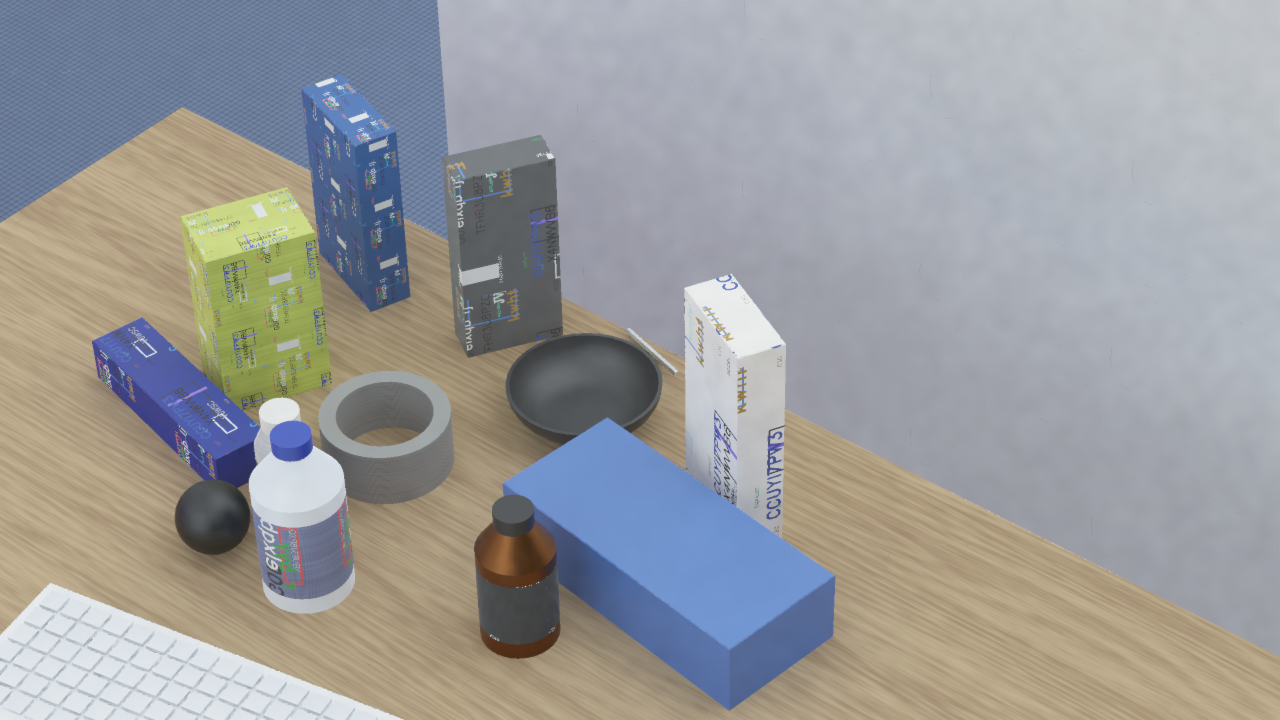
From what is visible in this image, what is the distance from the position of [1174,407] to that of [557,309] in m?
0.569

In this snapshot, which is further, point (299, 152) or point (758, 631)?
point (299, 152)

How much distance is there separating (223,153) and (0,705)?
0.687m

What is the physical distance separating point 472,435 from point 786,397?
2.133 ft

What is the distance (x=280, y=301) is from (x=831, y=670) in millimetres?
530

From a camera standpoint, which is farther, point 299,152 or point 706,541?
point 299,152

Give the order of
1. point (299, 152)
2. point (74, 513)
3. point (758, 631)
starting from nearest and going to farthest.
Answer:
point (758, 631) → point (74, 513) → point (299, 152)

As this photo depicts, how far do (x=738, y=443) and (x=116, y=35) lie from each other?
205.8 cm

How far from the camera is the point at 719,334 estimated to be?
81.55 inches

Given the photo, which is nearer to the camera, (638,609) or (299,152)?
(638,609)

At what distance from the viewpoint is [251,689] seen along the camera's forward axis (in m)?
2.059

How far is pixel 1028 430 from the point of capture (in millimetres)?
2670

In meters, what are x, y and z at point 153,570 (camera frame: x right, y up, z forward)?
(-0.366, -0.158, 2.174)

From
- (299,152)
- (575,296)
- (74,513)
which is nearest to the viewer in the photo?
(74,513)

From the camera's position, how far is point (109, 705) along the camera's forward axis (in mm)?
2046

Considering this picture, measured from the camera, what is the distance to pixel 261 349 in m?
2.283

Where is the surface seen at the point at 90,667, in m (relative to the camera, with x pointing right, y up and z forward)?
(-0.395, -0.221, 2.075)

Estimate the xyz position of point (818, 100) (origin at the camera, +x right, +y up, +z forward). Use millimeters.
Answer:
(162, 235, 2620)

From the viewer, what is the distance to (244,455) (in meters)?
2.228

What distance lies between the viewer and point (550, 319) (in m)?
2.363

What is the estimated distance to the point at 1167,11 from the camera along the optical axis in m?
2.307

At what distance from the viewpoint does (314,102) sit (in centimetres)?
234.2

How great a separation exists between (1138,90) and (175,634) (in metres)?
0.898
